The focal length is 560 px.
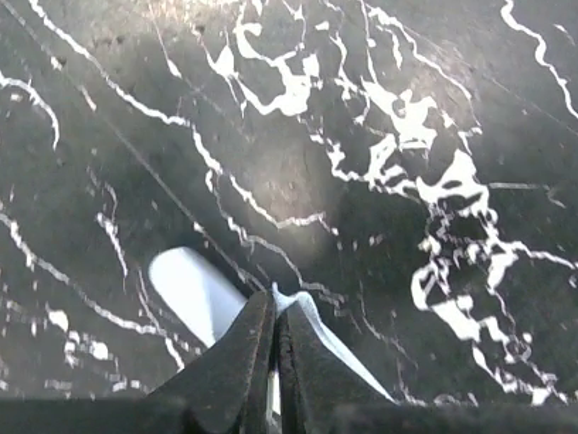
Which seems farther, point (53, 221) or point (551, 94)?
point (551, 94)

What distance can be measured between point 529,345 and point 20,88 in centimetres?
26.0

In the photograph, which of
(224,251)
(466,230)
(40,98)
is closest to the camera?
(40,98)

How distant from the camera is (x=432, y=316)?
266 millimetres

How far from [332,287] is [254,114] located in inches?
3.32

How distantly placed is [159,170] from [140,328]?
6.9 cm

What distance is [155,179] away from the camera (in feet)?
0.727

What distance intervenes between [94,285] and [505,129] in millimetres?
189

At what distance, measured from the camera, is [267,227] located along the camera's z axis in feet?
0.776

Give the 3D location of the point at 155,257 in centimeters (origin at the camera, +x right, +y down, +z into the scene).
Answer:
(-5.6, 1.7, 23.0)

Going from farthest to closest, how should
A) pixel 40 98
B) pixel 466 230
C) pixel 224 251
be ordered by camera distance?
pixel 466 230 → pixel 224 251 → pixel 40 98

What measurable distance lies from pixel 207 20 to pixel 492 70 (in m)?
0.120

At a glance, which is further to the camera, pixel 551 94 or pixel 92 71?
pixel 551 94

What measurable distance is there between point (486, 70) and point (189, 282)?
15.3 cm

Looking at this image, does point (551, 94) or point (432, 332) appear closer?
point (551, 94)

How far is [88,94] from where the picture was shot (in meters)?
0.208

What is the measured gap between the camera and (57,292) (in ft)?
0.740

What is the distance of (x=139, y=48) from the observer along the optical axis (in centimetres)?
20.8

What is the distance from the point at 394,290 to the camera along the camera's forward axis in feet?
0.844

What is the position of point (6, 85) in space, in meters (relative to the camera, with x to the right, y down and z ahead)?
(-0.103, -0.048, 0.201)

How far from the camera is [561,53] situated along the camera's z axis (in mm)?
243

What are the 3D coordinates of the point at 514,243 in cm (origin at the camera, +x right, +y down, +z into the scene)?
(10.7, 1.3, 26.4)

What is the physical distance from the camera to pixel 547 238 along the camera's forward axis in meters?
0.267
